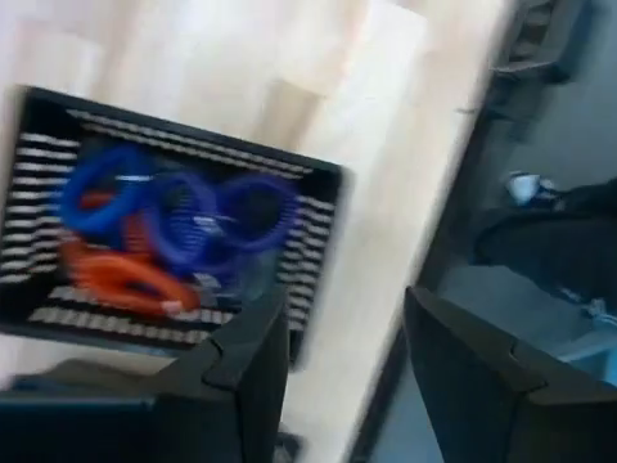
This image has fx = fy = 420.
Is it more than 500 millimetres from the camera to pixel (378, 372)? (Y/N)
N
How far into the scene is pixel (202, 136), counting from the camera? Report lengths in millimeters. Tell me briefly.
About 197 millimetres.
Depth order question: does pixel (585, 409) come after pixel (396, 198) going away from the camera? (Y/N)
N
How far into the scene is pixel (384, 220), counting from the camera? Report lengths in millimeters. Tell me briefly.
It's about 281 millimetres away.
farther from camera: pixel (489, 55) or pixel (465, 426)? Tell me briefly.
Pixel (489, 55) is the more distant one.
